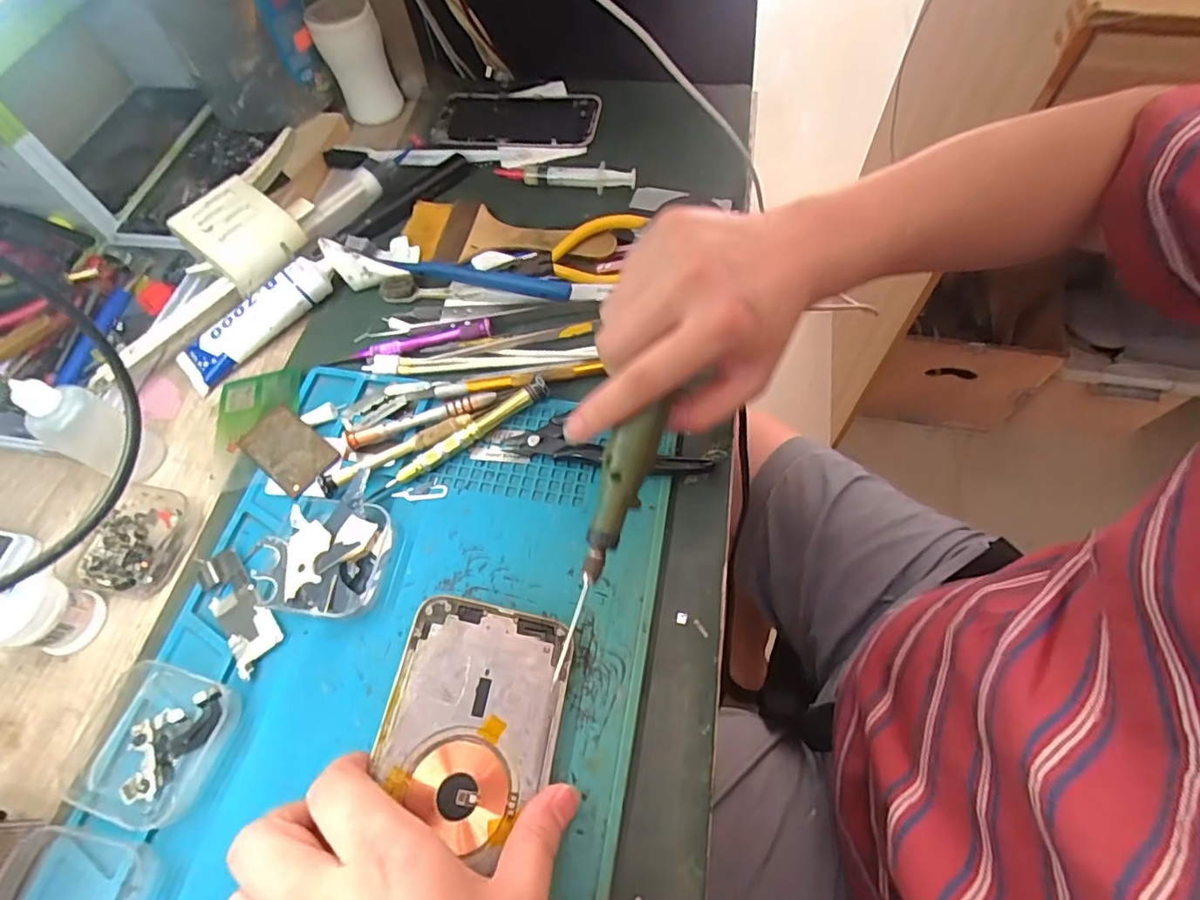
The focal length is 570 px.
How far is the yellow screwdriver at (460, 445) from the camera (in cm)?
34.1
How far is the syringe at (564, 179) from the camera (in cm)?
46.1
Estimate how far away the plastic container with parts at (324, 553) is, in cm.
31.2
